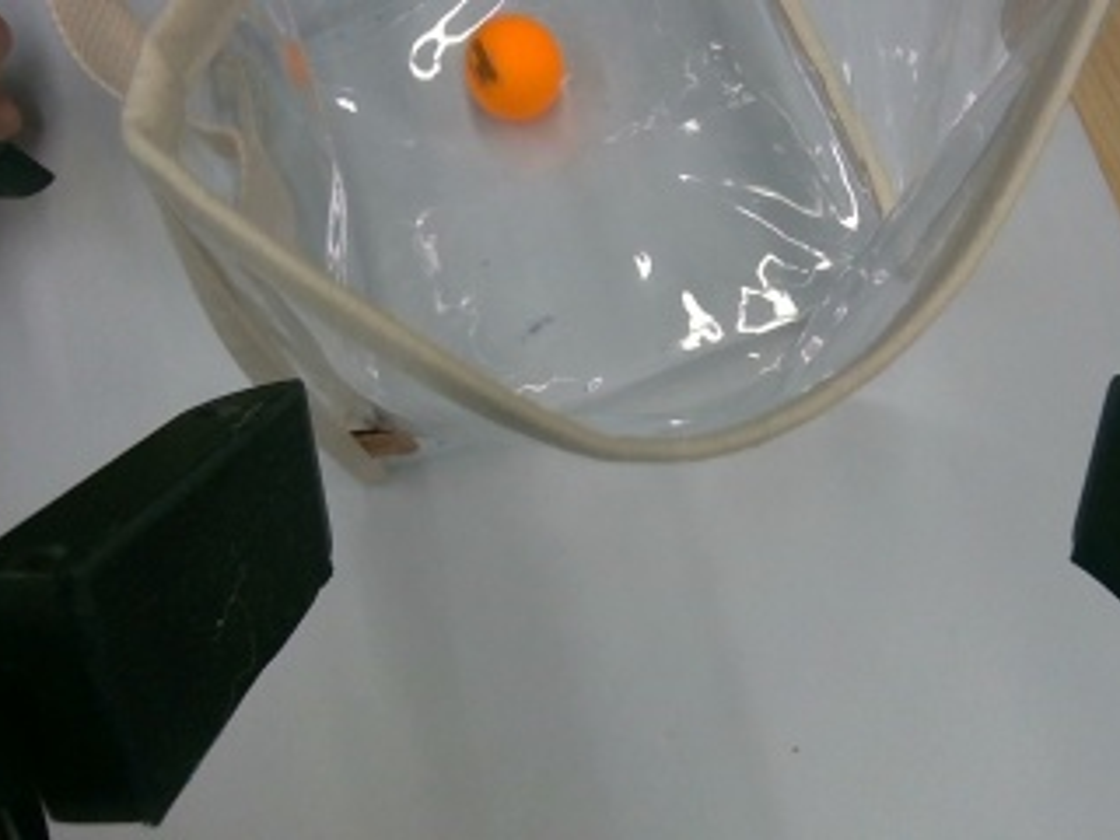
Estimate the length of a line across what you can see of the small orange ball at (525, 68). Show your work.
Actual size: about 4.1 cm
Endpoints: (467, 68), (565, 68)
Apparent size = 565 - 467 = 98 px
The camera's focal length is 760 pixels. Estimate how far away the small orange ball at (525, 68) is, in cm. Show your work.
Depth = focal length * actual size / apparent size = 760 * 4.1 / 98 = 31.8 cm
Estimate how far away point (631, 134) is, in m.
0.332
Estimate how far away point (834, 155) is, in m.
0.326
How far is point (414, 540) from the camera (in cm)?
31.3
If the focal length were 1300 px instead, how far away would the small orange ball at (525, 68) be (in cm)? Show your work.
Depth = focal length * actual size / apparent size = 1300 * 4.1 / 98 = 54.4 cm
